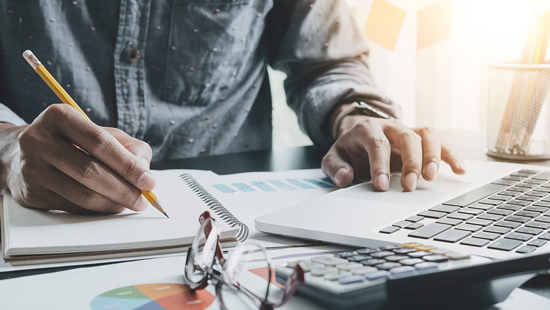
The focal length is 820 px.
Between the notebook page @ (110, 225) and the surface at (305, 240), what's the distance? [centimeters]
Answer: 13.1
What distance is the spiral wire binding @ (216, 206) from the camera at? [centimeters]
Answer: 58.7
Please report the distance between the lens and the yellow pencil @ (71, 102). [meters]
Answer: 0.602
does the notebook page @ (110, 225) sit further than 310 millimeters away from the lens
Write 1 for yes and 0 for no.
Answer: 1
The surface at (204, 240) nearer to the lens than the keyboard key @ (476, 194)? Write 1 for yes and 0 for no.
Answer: 1
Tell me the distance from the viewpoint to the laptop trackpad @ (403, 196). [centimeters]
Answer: 61.8
